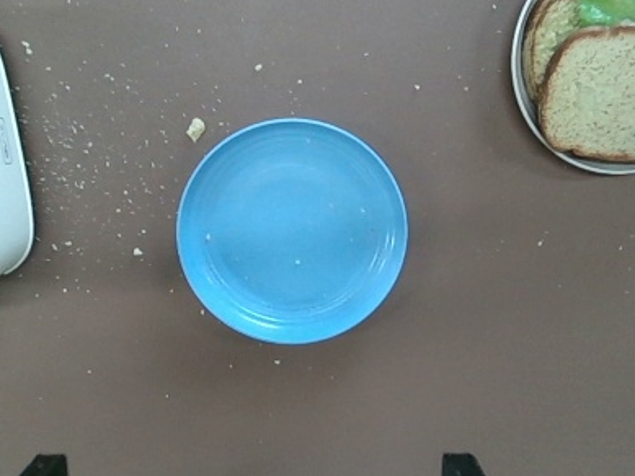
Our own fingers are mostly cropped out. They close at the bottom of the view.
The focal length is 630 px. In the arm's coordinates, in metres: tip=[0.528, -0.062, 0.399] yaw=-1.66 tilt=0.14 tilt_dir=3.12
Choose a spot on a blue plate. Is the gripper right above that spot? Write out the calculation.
Blue plate: pixel (294, 220)
Spot straight below the gripper: (281, 196)
Gap right in the picture ≈ 0.011 m
Gap up in the picture ≈ -0.023 m
Picture right, in the arm's axes = (cos(yaw), sin(yaw)) = (cos(-1.66), sin(-1.66)) = (-0.089, -0.996)
Picture up, in the arm's axes = (-sin(yaw), cos(yaw)) = (0.996, -0.089)
Move = gap right × picture right + gap up × picture up = 0.011 × (-0.089, -0.996) + (-0.023) × (0.996, -0.089) = (-0.024, -0.009) m
Goal = tip + move = (0.528, -0.062) + (-0.024, -0.009) = (0.504, -0.071) m
Distance to move = √((-0.024)² + (-0.009)²) = 0.026 m
Lined up (within 0.02 m)? 0.026 ≥ 0.02, so no
